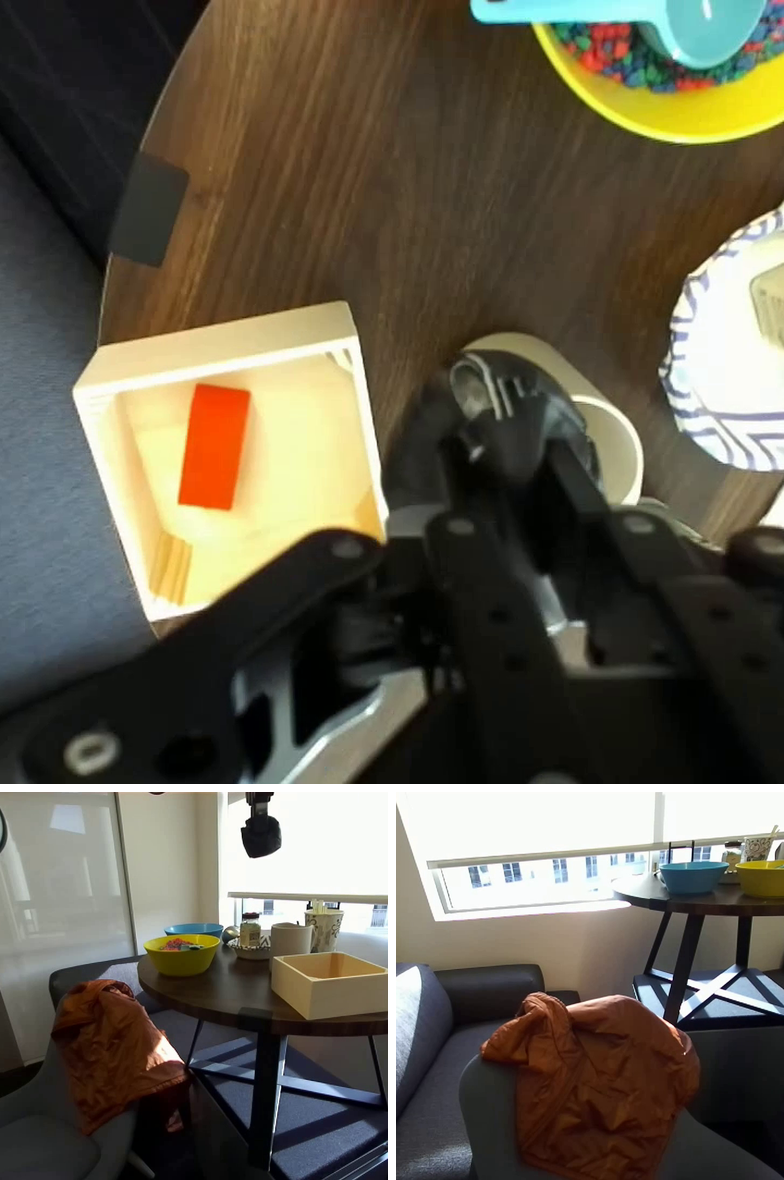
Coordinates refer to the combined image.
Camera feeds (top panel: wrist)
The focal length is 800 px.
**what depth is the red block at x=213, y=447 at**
~41.7 cm.

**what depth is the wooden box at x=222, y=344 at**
~38.9 cm.

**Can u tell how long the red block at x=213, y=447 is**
~6.5 cm.

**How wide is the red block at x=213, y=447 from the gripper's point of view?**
~3.0 cm.

